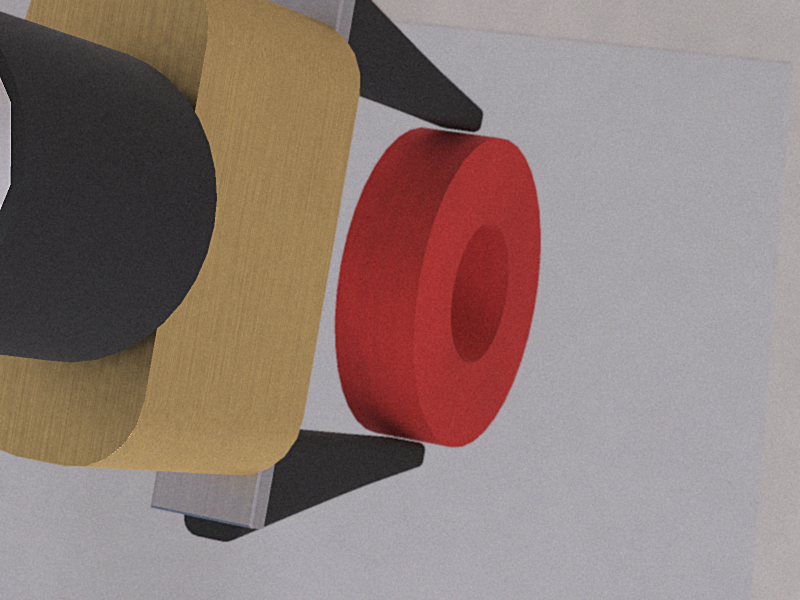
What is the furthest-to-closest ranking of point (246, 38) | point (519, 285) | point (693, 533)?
point (693, 533)
point (519, 285)
point (246, 38)

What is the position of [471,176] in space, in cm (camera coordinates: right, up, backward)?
(1.6, 2.7, -61.2)

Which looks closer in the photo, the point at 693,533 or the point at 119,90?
the point at 119,90

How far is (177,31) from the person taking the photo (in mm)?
477

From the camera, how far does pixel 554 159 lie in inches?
38.51

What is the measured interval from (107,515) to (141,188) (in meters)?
0.51

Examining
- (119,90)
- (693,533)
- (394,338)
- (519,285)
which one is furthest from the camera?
(693,533)

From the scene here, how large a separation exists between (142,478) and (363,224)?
1.192 ft

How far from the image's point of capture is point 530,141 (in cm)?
98.0

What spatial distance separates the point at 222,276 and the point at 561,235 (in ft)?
1.60

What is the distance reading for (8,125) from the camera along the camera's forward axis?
16.09 inches

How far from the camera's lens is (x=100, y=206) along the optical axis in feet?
1.42

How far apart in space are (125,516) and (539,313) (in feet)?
0.52

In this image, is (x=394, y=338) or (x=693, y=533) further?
(x=693, y=533)

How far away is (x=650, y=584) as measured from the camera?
3.081 feet

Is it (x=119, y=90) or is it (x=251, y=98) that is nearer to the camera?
(x=119, y=90)

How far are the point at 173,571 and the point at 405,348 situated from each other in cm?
36.0

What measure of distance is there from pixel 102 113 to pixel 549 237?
544 millimetres

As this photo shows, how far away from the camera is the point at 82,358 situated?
471 mm

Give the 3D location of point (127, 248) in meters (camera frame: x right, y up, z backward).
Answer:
(-0.043, 0.008, -0.444)

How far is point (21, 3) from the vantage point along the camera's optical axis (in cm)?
99.3

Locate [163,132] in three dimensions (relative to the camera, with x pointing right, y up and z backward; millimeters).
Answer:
(-39, 27, -454)

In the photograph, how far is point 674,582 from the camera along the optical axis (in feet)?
3.08
